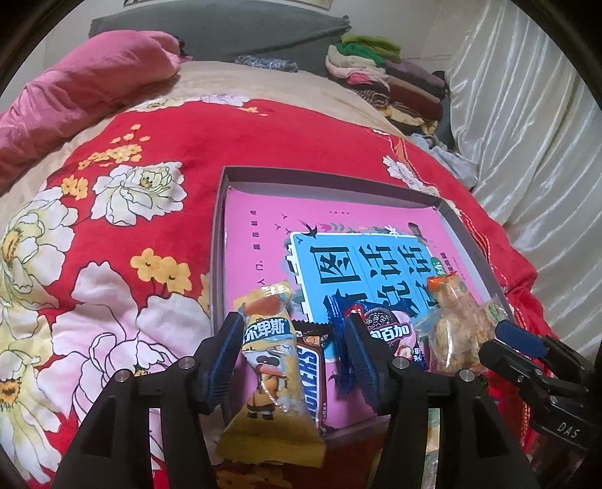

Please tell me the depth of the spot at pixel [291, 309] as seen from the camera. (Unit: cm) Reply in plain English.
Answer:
In camera coordinates, the spot at pixel [291, 309] has a depth of 16.0 centimeters.
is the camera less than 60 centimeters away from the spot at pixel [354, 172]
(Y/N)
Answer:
Y
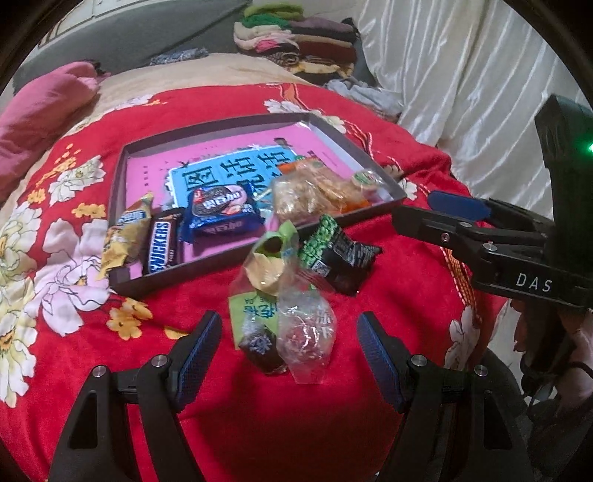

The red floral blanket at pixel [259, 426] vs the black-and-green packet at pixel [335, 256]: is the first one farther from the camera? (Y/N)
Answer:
N
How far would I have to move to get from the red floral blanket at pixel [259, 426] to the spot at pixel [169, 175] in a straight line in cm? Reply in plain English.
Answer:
distance from the red floral blanket at pixel [259, 426] to the spot at pixel [169, 175] is roughly 27.0 centimeters
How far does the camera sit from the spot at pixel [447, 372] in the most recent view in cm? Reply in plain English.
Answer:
The spot at pixel [447, 372] in the most recent view lies at roughly 6.6 centimeters from the camera.
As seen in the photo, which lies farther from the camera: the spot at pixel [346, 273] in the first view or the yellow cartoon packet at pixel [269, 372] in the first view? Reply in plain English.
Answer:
Seen from the camera, of the spot at pixel [346, 273] in the first view and the yellow cartoon packet at pixel [269, 372] in the first view the further one is the spot at pixel [346, 273] in the first view.
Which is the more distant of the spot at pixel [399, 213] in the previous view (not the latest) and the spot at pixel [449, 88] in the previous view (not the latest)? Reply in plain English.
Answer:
Checking the spot at pixel [399, 213] in the previous view (not the latest) against the spot at pixel [449, 88] in the previous view (not the latest), the farther from the camera turns out to be the spot at pixel [449, 88] in the previous view (not the latest).
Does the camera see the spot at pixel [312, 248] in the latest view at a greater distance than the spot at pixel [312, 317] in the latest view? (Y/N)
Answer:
Y
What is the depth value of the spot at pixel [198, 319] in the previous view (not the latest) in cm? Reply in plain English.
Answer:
The spot at pixel [198, 319] in the previous view (not the latest) appears at a camera distance of 13.0 centimeters.
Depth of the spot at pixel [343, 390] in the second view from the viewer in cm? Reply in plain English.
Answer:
The distance from the camera to the spot at pixel [343, 390] in the second view is 14.3 centimeters.
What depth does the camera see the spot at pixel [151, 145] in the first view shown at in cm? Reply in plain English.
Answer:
The depth at the spot at pixel [151, 145] in the first view shown is 23.7 centimeters.
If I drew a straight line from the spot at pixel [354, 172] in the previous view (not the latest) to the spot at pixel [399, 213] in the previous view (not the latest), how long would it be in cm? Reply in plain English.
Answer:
The distance of the spot at pixel [354, 172] in the previous view (not the latest) from the spot at pixel [399, 213] in the previous view (not the latest) is about 9.6 centimeters.
